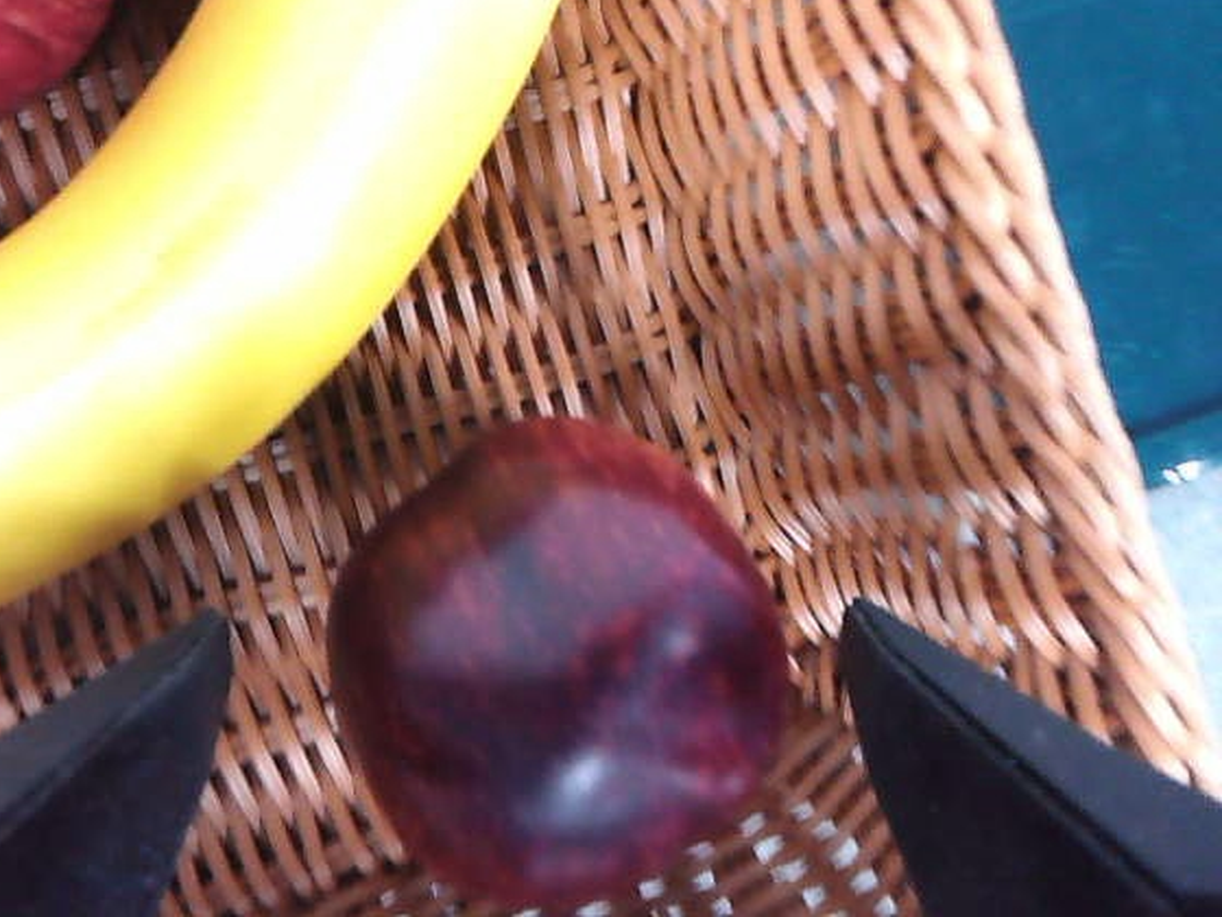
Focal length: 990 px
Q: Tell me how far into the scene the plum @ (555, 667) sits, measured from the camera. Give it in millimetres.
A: 111 mm.
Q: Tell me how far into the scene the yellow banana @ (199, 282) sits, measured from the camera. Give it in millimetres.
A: 125 mm.
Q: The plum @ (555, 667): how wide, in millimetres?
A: 54 mm.
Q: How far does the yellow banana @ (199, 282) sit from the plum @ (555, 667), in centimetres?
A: 6.5 cm.
